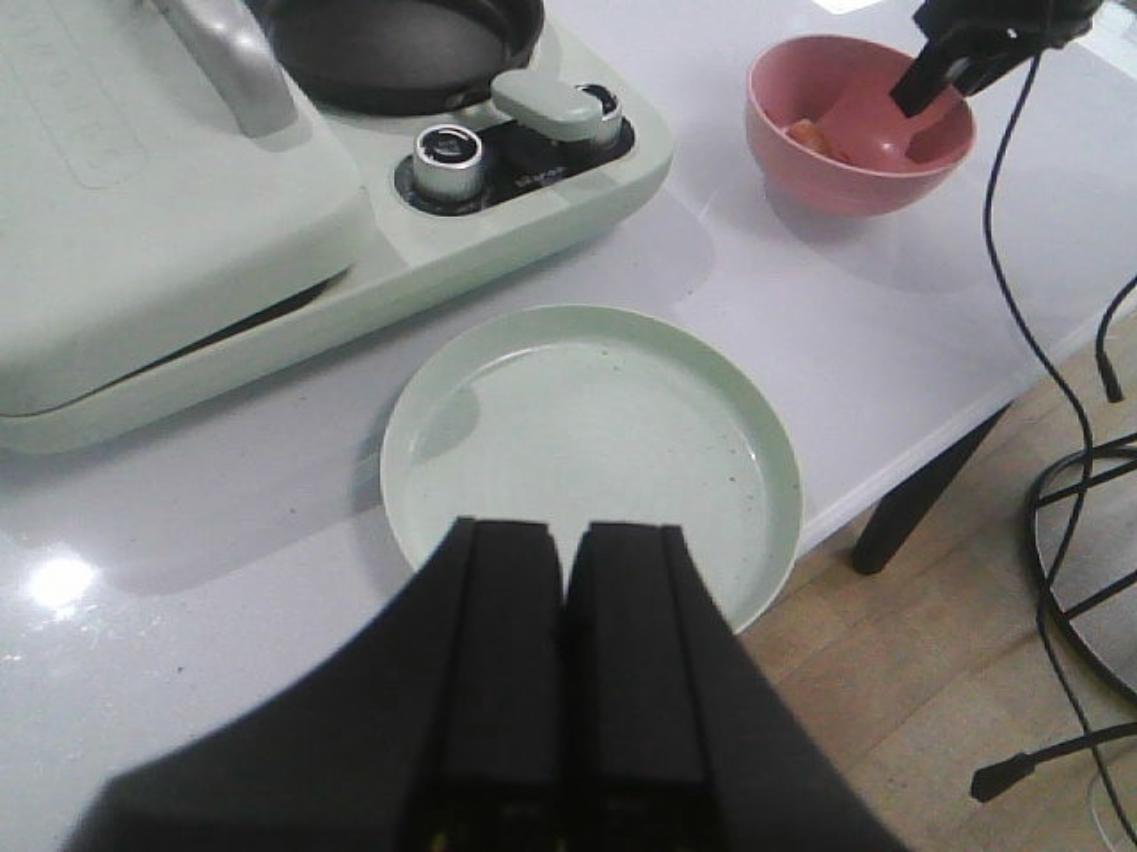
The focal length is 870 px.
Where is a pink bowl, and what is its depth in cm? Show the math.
Position in the image: (830, 80)
Edge pixels: (747, 126), (974, 126)
Size in the image = 974 − 747 = 227 px
Physical size ≈ 13.5 cm
Depth = focal length × physical size / size in the image = 870 × 13.5 / 227 = 51.7 cm
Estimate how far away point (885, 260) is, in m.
0.520
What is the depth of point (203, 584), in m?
0.350
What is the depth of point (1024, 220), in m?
0.559
